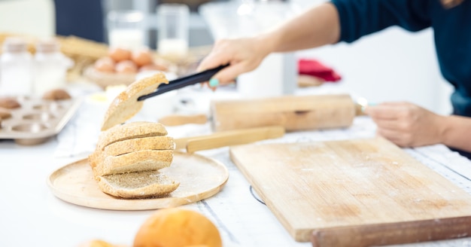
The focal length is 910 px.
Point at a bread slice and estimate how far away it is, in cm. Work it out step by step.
Location: (137, 184)
Edge pixels: (98, 184), (179, 184)
Span in pixels = 179 - 98 = 81 px
True span: about 11.2 cm
Distance = focal length * true span / span in pixels = 910 * 11.2 / 81 = 125.8 cm
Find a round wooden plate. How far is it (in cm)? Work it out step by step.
Location: (180, 170)
Edge pixels: (52, 190), (228, 178)
Span in pixels = sqrt((228 - 52)^2 + (190 - 178)^2) = 176 px
True span: about 25.4 cm
Distance = focal length * true span / span in pixels = 910 * 25.4 / 176 = 131.3 cm
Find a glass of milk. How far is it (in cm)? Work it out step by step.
Location: (172, 30)
Edge pixels: (172, 58), (173, 4)
Span in pixels = sqrt((173 - 172)^2 + (58 - 4)^2) = 54 px
True span: about 13.9 cm
Distance = focal length * true span / span in pixels = 910 * 13.9 / 54 = 234.2 cm
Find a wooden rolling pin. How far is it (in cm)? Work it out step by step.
Location: (276, 112)
Edge pixels: (160, 120), (360, 109)
Span in pixels = sqrt((360 - 160)^2 + (120 - 109)^2) = 200 px
True span: about 36.2 cm
Distance = focal length * true span / span in pixels = 910 * 36.2 / 200 = 164.7 cm
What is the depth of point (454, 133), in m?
1.549
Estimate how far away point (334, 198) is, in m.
1.238
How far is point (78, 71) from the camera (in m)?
2.114
